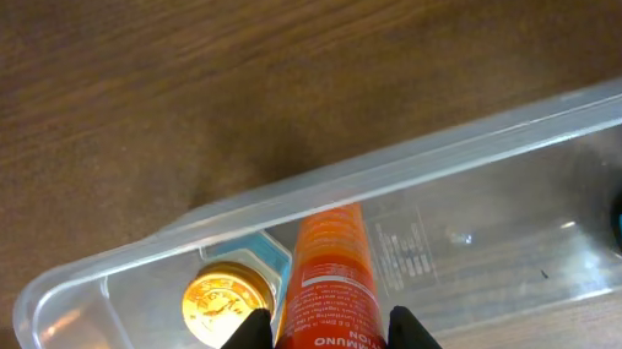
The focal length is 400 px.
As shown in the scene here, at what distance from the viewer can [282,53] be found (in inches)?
7.92

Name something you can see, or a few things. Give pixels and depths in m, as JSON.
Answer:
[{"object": "gold lid", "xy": [227, 300], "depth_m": 0.169}, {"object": "orange tube", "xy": [331, 298], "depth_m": 0.091}]

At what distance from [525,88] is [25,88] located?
25.9cm

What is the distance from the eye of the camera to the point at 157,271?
23.4 cm

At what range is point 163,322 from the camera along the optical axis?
9.49 inches

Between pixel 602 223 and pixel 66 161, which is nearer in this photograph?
pixel 602 223

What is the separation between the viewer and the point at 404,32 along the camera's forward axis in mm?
193

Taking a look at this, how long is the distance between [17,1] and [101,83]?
0.056m

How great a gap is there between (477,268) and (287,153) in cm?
12.1

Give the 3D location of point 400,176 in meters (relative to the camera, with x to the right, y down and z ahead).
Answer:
(0.026, 0.001, 0.112)

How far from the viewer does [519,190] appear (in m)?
0.201

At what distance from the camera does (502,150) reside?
10.8 centimetres

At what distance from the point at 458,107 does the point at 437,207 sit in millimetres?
53

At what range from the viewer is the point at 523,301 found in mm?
213

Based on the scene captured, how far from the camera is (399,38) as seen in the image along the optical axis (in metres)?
0.193

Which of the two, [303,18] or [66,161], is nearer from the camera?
[303,18]

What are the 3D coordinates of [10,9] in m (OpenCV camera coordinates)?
(-0.152, -0.084, 0.213)

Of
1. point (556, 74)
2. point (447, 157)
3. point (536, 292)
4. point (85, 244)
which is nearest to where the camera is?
point (447, 157)
